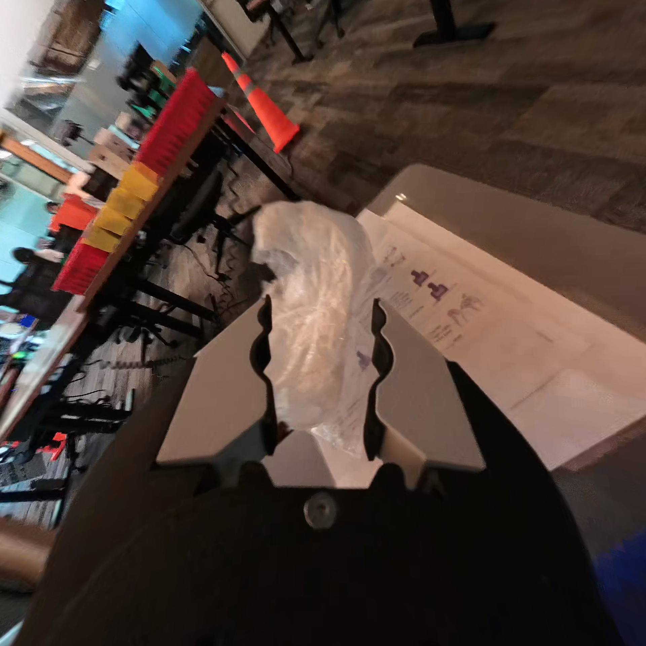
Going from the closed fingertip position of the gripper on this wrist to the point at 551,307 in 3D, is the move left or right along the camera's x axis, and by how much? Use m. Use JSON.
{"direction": "right", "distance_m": 0.166}

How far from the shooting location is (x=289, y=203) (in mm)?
265

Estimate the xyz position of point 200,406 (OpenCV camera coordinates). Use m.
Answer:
(-0.033, 0.023, 0.074)

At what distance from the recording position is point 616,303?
6.93 inches

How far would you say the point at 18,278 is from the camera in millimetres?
2015

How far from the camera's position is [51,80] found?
15.037 feet

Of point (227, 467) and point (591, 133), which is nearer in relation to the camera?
point (227, 467)

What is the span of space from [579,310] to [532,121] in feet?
4.458

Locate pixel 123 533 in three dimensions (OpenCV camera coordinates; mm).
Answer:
(-37, 39, 50)

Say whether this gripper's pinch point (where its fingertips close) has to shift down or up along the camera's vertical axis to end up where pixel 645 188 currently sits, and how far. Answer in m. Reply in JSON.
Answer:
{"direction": "up", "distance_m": 0.369}

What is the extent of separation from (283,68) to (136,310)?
12.672ft

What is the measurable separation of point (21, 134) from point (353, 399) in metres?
7.955

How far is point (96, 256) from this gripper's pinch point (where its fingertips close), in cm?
154.0

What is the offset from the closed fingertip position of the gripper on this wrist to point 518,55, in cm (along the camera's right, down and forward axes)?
(90.3, -122.0, 109.8)

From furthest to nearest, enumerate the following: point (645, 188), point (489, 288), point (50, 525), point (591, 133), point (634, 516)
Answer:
point (50, 525), point (591, 133), point (645, 188), point (489, 288), point (634, 516)

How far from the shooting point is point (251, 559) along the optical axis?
44 mm

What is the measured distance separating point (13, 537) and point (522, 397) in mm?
318

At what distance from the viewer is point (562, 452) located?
0.542 feet

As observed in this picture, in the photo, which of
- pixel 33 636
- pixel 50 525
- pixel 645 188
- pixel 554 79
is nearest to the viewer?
pixel 33 636

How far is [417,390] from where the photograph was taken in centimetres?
8.0

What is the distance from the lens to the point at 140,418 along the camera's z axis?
71mm

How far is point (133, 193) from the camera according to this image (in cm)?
113.9

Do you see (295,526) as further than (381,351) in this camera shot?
No

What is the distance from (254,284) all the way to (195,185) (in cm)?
69.8

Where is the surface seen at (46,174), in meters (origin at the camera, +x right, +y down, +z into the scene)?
(-4.439, -2.377, 4.347)

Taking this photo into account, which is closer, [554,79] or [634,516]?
[634,516]

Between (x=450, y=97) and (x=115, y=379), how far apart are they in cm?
382.3
